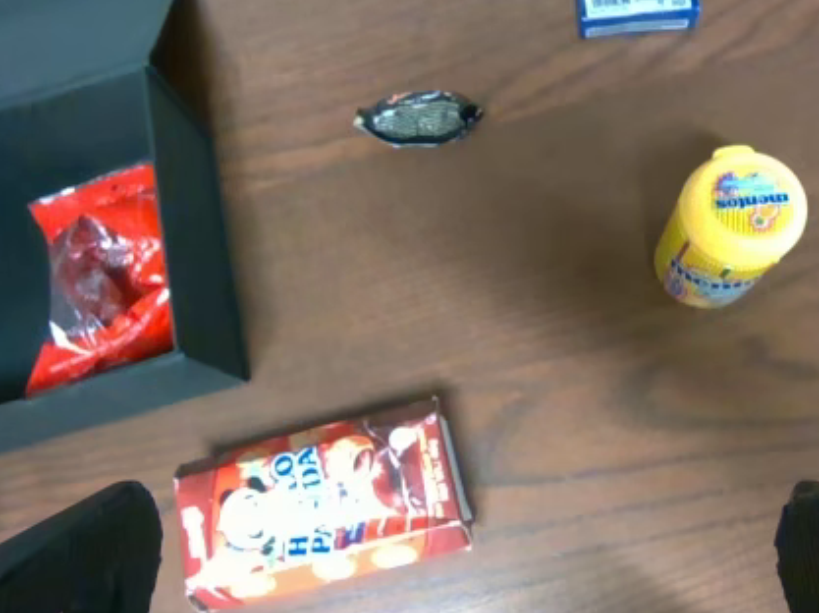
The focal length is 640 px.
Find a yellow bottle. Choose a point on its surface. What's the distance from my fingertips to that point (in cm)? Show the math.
Where the fingertips would meet: at (464, 533), depth ≈ 9.5 cm
Yellow bottle: at (739, 215), depth ≈ 29.0 cm
Forward = object depth - fingertip depth = 29.0 - 9.5 = 19.5 cm
Right of the fingertips ≈ 12.5 cm
Down from the fingertips ≈ -7.3 cm
Straight-line distance = √(forward² + right² + down²) = √(19.5² + 12.5² + (-7.3)²) = 24.3 cm
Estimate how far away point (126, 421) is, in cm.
38.4
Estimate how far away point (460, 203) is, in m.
0.408
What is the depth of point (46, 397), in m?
0.309
